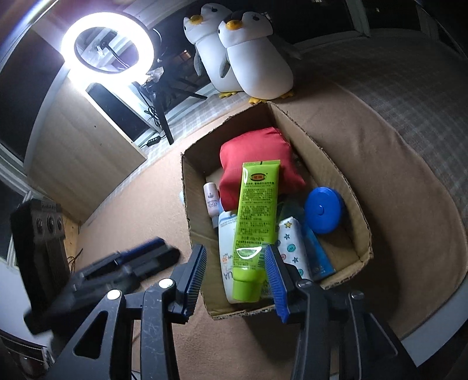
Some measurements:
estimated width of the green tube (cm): 4.2
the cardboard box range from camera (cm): 16.9
